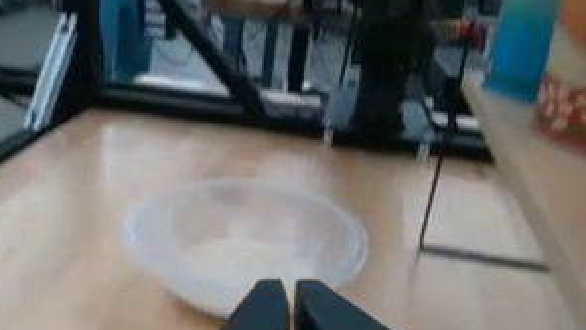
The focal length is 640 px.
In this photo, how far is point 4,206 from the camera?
0.503m

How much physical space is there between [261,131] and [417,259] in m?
0.304

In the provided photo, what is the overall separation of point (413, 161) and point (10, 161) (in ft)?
1.393

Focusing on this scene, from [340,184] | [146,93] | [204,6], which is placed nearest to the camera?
[340,184]

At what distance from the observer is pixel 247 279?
1.398 ft

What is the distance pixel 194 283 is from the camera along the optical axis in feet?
1.178

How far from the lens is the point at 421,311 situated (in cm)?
43.7

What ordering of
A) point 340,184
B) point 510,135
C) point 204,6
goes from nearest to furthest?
point 510,135, point 340,184, point 204,6

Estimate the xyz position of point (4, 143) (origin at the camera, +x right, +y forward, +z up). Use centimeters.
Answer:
(-29.5, 62.3, 2.3)

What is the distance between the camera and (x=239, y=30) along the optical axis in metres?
2.065

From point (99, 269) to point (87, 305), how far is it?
1.77 inches

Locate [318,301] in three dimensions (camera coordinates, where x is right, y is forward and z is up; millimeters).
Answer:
(4, 93, -20)

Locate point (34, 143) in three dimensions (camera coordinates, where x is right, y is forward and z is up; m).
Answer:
(-0.270, 0.640, 0.023)

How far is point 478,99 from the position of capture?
39.1cm

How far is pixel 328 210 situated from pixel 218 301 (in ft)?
0.397

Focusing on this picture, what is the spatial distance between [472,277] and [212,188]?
0.210 metres

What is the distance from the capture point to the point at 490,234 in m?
0.570

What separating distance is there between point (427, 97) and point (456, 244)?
25.8 centimetres

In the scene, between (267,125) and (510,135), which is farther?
(267,125)

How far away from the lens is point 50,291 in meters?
0.398

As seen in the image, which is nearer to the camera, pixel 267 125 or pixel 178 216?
pixel 178 216

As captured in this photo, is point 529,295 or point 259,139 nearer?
point 529,295

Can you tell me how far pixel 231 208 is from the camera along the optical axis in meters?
0.486
